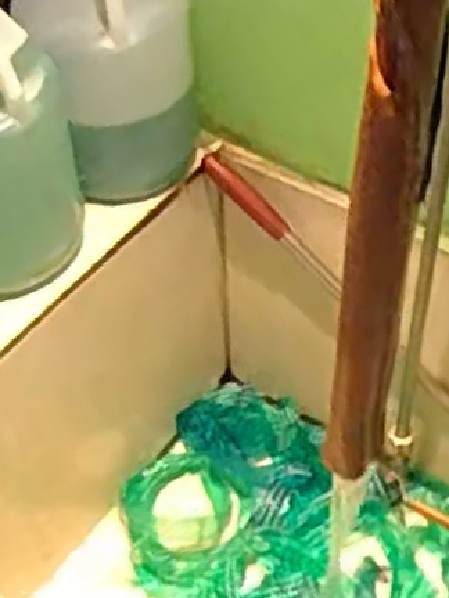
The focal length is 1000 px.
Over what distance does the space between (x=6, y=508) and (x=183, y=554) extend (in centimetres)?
21.6

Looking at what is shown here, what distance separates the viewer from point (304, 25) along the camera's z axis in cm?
97.1

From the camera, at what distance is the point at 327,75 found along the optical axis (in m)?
1.03

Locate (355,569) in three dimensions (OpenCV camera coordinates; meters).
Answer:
(0.143, 0.296, 1.084)

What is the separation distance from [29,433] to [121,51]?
0.47 meters

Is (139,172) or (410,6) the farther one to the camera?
(139,172)

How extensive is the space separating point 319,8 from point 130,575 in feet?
2.05

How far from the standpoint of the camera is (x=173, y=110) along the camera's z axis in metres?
0.91

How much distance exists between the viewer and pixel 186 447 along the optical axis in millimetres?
1203

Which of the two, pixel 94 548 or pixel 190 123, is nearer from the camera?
pixel 190 123

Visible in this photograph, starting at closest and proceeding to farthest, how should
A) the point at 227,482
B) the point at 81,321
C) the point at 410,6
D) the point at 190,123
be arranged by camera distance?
the point at 410,6, the point at 190,123, the point at 81,321, the point at 227,482

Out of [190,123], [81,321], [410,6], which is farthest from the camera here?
[81,321]

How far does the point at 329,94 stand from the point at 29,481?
54.2 cm

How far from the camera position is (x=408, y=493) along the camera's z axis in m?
1.12

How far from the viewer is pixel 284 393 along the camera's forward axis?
124.2 centimetres

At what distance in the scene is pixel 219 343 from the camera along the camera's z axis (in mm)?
1181

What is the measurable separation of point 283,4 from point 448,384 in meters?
0.40

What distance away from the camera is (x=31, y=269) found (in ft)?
2.88

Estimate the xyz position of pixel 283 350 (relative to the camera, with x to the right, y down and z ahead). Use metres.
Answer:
(0.071, 0.063, 1.205)

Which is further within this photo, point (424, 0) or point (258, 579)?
point (258, 579)

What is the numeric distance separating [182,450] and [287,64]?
1.553 feet

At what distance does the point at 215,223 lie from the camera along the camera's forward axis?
1077mm

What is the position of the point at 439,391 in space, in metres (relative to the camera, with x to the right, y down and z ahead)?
(0.216, 0.093, 1.005)
